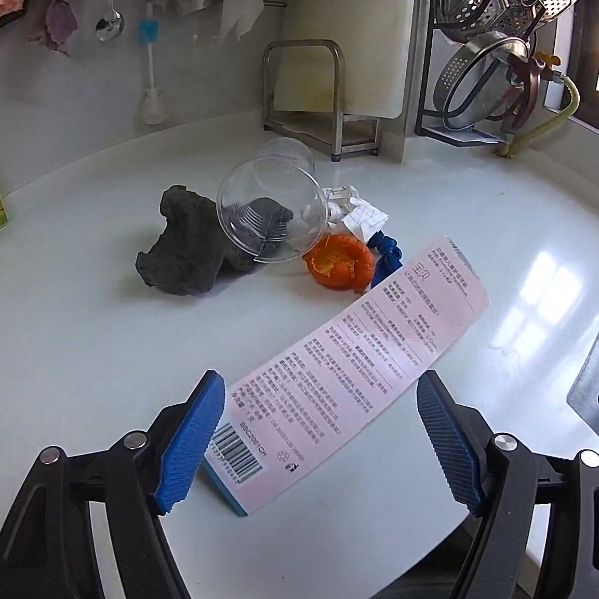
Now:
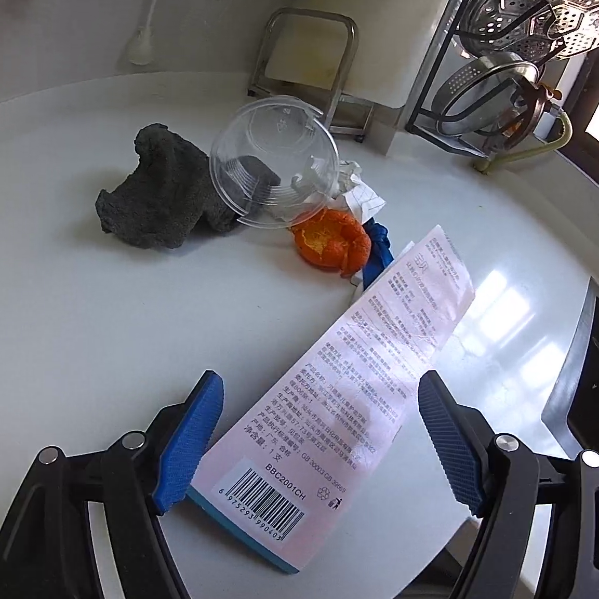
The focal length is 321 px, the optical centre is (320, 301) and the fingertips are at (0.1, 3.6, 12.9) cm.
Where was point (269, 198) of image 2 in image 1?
[280, 234]
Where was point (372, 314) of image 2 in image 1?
[364, 319]
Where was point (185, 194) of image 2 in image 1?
[208, 244]
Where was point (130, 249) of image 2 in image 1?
[170, 297]
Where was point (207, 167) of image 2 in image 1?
[218, 219]
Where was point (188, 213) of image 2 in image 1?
[212, 260]
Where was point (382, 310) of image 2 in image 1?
[375, 315]
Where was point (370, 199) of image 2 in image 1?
[370, 217]
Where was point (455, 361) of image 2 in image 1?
[466, 356]
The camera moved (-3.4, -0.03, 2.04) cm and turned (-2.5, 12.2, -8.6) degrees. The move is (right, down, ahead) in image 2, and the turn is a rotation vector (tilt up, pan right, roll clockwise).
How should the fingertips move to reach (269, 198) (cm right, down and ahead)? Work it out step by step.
Same point in image 1: (280, 234)
Lens distortion: small
Corrected for the turn = (280, 234) rotated by (2.5, -12.2, 8.6) degrees = (219, 205)
Parallax in x = 219 − 269 = -50 px
Pixels from centre = 219 − 320 = -101 px
Depth = (focal length × move right − pixels from centre × move ahead) ÷ parallax = (321 × (-3.4) − (-101) × 2.04) ÷ (-50) = (-1091.4 − (-206.04)) ÷ (-50) = -885.36 ÷ (-50) = 17.7 cm
Right of the camera ≈ -3.0 cm
Down from the camera ≈ -6.0 cm
Offset = (right, down, depth) − fingertips = (-3.0, -6.0, 17.7) − (0.1, 3.6, 12.9) = (-3.1, -9.6, 4.8) cm
Between the fingers? no
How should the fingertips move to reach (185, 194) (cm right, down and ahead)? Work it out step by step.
Same point in image 1: (208, 244)
Lens distortion: too large to triangulate
Estimated depth ≈ 16.1 cm
Right of the camera ≈ -7.6 cm
Down from the camera ≈ -6.0 cm
Offset = (right, down, depth) − fingertips = (-7.6, -6.0, 16.1) − (0.1, 3.6, 12.9) = (-7.7, -9.6, 3.2) cm
Between the fingers? no
